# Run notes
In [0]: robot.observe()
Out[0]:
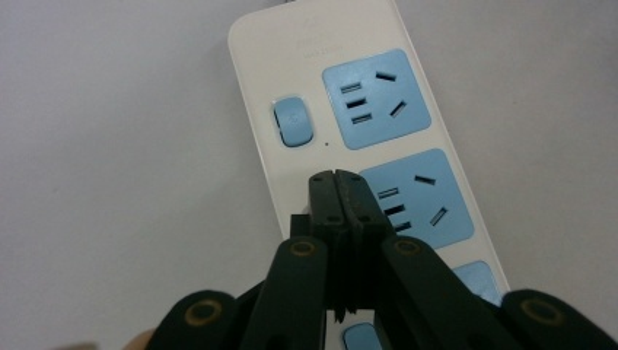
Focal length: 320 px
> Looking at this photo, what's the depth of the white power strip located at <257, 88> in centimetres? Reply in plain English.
I'd say 12.5 cm.
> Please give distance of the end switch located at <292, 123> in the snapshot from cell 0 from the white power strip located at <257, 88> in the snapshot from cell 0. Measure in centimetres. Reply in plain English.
2.1 cm
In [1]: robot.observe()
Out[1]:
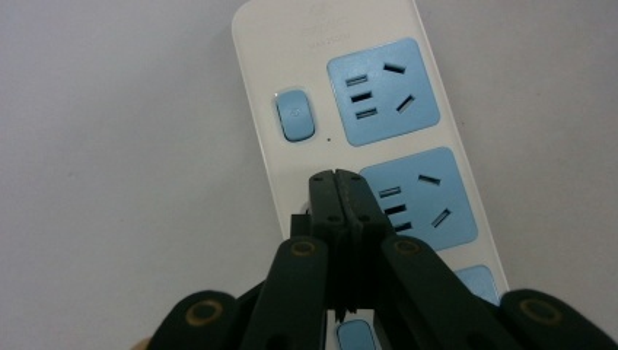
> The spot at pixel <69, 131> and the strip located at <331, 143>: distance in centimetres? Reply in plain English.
13.1 cm
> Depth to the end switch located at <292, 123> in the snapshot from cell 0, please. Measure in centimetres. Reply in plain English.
The end switch located at <292, 123> in the snapshot from cell 0 sits about 12.0 cm away.
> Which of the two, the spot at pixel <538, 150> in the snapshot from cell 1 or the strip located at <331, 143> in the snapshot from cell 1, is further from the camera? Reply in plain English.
The spot at pixel <538, 150> in the snapshot from cell 1 lies farther out.
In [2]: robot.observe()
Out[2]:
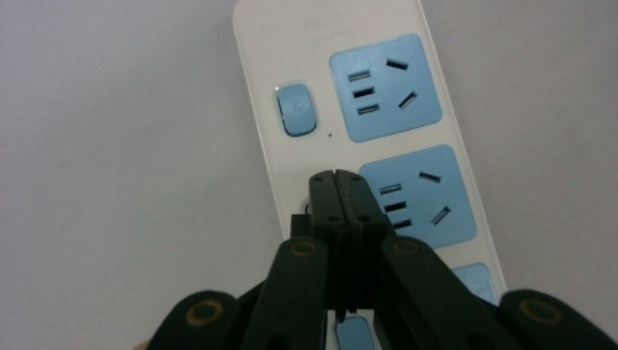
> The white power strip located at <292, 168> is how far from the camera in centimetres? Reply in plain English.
Roughly 11.6 cm.
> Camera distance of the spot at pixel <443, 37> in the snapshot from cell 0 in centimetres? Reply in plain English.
Estimated at 16.0 cm.
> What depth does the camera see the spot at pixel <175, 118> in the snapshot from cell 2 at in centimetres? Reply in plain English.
Maybe 14.8 cm.
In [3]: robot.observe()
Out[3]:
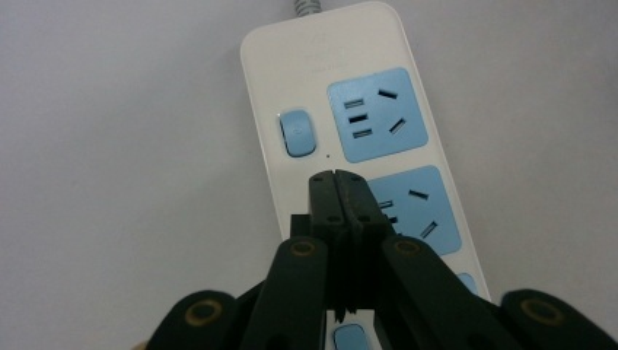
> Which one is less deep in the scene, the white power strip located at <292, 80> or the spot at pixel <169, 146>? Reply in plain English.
Closer: the white power strip located at <292, 80>
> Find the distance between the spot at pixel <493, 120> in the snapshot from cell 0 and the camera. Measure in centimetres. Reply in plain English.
Maybe 15.1 cm.
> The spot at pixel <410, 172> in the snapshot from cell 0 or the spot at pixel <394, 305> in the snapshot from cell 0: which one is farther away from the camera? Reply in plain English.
The farther one is the spot at pixel <410, 172> in the snapshot from cell 0.
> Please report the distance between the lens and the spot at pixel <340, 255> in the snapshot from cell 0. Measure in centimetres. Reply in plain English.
About 7.0 cm.
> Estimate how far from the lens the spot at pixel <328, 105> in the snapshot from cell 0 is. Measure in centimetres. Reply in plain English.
Estimated at 12.2 cm.
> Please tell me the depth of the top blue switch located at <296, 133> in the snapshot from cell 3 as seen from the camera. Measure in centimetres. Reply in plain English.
It's 12.8 cm away.
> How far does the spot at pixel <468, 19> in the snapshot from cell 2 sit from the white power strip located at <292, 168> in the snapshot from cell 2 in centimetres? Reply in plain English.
Best guess: 11.2 cm.
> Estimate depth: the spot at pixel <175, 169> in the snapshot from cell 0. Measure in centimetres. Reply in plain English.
About 14.6 cm.
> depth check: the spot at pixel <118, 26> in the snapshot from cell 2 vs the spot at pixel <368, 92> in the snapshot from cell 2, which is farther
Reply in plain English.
the spot at pixel <118, 26> in the snapshot from cell 2
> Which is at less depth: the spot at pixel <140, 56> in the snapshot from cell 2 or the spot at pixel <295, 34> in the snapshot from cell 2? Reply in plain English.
The spot at pixel <295, 34> in the snapshot from cell 2 is closer to the camera.
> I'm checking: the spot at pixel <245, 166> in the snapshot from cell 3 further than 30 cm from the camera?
no
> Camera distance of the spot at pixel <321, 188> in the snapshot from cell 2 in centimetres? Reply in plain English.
I'd say 8.5 cm.
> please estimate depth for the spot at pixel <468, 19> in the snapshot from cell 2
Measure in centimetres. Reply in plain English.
About 14.7 cm.
